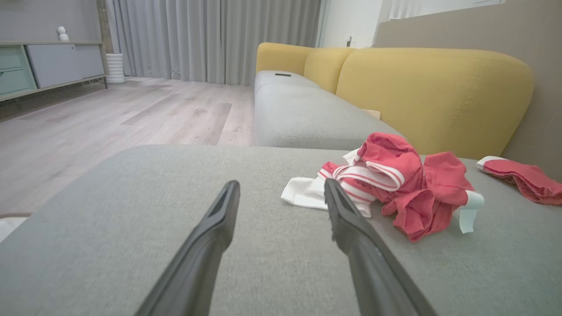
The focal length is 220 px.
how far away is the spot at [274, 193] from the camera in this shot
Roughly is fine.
around 33 centimetres

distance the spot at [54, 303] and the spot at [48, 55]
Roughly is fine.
around 243 centimetres

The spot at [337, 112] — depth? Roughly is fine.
around 94 centimetres

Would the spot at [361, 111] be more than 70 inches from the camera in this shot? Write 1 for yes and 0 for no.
0

